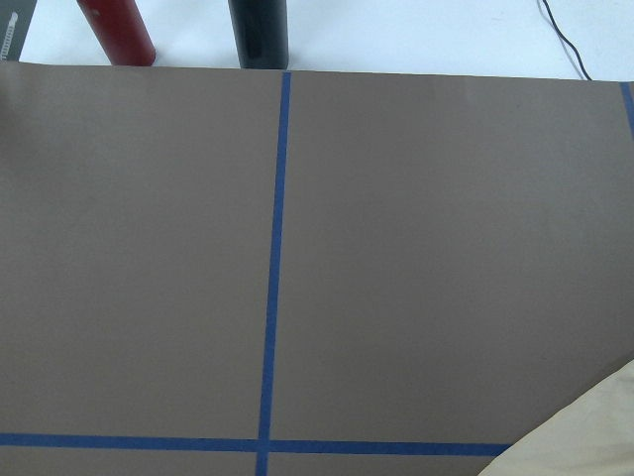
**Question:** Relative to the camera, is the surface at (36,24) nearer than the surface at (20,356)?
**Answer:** nope

